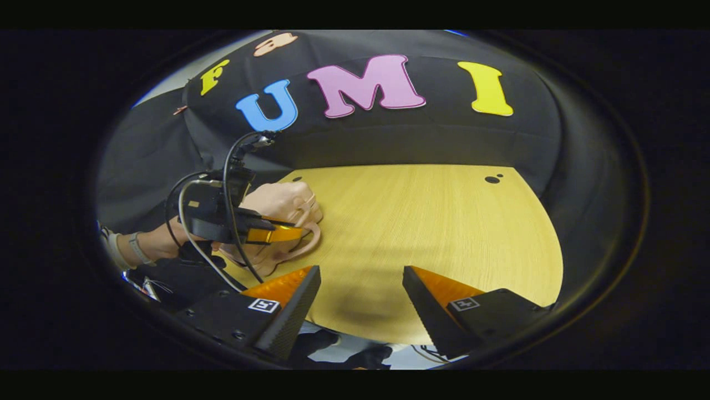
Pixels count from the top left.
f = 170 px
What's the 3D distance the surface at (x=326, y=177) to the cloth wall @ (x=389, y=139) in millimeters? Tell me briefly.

It comes to 334 mm.

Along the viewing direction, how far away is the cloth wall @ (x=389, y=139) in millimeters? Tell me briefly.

Estimated at 599 mm.

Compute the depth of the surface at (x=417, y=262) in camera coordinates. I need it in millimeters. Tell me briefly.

Roughly 304 mm from the viewpoint.

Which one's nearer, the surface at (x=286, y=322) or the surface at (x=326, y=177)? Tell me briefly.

Going with the surface at (x=286, y=322).

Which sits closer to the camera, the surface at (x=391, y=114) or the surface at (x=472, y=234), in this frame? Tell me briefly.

The surface at (x=472, y=234) is nearer the lens.

